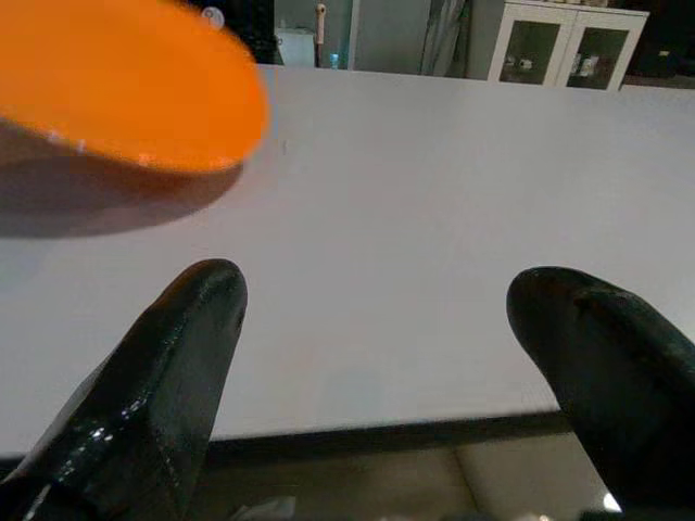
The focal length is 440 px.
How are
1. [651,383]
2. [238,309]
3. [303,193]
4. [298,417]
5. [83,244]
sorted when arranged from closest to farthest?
[651,383]
[238,309]
[298,417]
[83,244]
[303,193]

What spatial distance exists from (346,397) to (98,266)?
0.405ft

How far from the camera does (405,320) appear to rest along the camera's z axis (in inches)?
7.23

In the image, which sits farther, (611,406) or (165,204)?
(165,204)

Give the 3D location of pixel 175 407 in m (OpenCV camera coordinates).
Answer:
(-0.026, 0.022, 0.066)

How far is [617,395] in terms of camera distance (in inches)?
2.76

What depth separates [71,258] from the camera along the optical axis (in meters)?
0.194

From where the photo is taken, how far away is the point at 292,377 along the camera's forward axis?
156 millimetres

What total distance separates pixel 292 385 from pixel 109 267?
0.101 metres

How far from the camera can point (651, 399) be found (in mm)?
64

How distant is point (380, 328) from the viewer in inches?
7.03

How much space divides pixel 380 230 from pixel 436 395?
4.43 inches

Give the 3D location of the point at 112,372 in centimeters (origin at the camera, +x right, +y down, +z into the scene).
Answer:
(-3.3, 1.6, 6.1)

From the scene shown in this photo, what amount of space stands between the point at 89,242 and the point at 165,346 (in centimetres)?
16.9

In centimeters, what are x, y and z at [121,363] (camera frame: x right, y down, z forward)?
(-3.2, 1.5, 6.2)

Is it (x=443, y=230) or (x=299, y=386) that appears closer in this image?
(x=299, y=386)

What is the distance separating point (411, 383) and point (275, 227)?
12.0 centimetres

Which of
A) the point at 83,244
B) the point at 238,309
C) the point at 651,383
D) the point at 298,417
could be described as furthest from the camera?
the point at 83,244

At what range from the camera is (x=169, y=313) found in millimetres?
71

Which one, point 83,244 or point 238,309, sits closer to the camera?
point 238,309

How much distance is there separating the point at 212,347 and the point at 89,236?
0.162 m

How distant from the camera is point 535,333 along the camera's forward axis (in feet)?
0.307

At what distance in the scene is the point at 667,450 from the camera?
63mm
